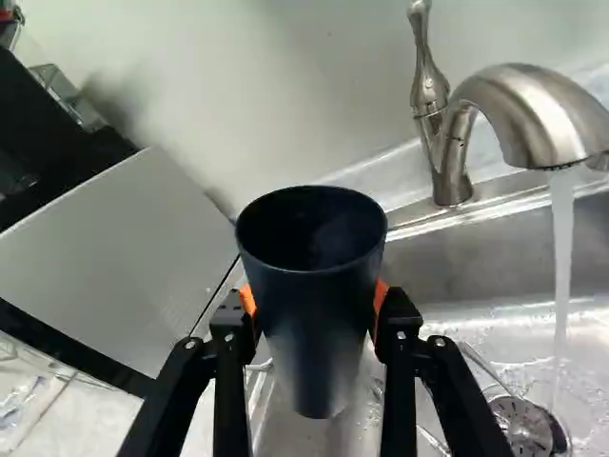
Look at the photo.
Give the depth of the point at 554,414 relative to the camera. Close to 29.0 cm.
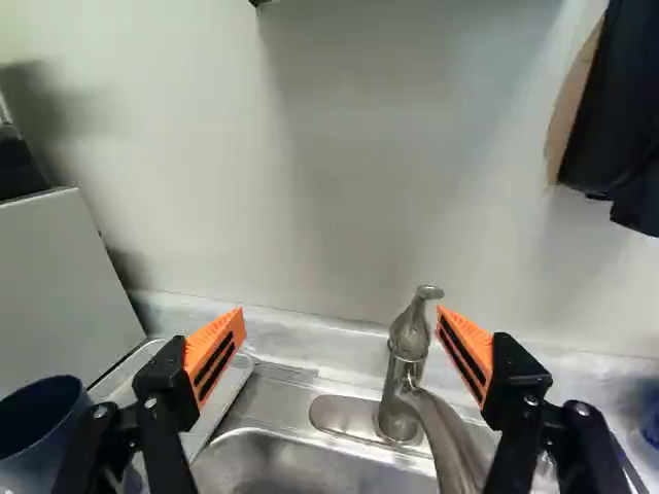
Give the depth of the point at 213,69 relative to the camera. Close to 29.9 cm.
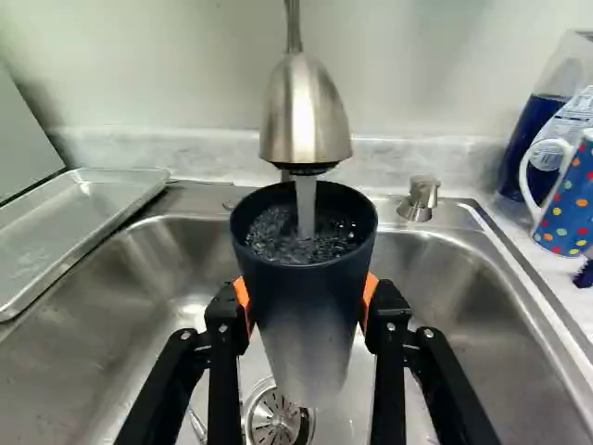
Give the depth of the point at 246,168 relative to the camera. Close to 43.1 cm.
